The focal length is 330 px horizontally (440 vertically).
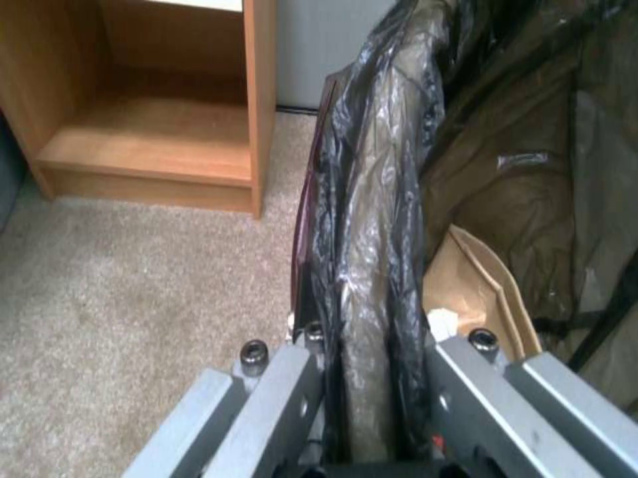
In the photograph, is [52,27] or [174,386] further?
[52,27]

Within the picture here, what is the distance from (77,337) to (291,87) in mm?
601

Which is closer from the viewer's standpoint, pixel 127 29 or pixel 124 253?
pixel 124 253

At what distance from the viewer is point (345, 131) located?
12.5 cm

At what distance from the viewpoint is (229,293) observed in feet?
1.70

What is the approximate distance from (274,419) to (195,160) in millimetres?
584

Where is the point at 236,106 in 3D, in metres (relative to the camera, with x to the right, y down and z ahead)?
(-0.180, -0.221, 0.708)

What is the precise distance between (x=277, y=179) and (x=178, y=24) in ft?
1.14

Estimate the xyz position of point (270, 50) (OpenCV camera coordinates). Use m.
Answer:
(-0.093, -0.276, 0.624)

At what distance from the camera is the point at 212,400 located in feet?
0.27

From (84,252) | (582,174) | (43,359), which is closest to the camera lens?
(582,174)

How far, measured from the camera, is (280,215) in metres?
0.63

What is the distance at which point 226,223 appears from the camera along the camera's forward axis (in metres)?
0.60

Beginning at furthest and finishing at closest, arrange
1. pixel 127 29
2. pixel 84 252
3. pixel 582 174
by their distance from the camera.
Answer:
pixel 127 29, pixel 84 252, pixel 582 174

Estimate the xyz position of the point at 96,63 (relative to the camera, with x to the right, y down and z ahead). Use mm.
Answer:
(-476, -288, 694)

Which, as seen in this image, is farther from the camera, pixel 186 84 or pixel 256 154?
pixel 186 84

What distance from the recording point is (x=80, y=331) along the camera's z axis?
17.89 inches

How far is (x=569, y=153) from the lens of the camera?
21.2 centimetres

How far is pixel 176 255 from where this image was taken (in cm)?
54.9

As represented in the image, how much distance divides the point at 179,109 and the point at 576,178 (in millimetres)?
677

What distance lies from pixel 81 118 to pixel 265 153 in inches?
14.14

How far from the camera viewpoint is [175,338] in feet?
1.53

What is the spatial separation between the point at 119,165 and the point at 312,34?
0.46 meters
